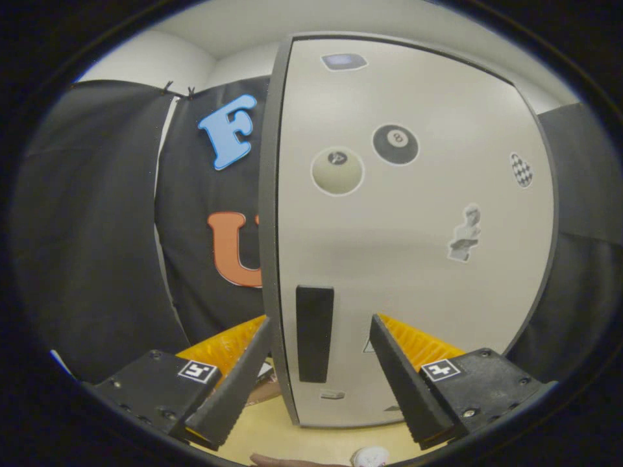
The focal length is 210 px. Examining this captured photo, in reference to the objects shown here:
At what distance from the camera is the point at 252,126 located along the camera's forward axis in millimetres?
659

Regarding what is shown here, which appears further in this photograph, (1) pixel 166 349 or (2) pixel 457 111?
(1) pixel 166 349

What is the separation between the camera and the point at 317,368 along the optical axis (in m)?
0.230

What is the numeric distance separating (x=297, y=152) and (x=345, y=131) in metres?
0.053

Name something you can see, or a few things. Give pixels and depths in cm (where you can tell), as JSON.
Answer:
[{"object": "pale wooden tabletop", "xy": [309, 442]}, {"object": "white wall", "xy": [167, 56]}, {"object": "black eight ball", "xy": [395, 144], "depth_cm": 17.5}, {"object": "shoe cabinet door", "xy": [407, 259], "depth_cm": 19.3}, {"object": "dark upright handle", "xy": [314, 333], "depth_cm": 21.9}, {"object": "cream billiard ball", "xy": [337, 170], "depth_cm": 18.7}]

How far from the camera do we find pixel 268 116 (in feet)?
0.612

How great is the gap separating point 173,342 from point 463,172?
1.317m

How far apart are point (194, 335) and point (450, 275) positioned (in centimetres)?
111.4

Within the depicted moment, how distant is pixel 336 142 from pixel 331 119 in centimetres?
3.1

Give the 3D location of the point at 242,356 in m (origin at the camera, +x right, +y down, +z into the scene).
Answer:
(-0.037, 0.074, 0.087)

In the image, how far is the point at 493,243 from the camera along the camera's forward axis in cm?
17.4

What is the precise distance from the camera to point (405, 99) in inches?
6.41

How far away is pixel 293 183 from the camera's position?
196 millimetres

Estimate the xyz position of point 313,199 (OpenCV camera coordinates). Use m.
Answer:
(0.002, -0.037, 0.195)

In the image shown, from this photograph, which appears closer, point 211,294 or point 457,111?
point 457,111

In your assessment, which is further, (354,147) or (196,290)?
(196,290)

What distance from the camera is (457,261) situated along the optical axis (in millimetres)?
186

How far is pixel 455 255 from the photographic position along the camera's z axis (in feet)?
0.606
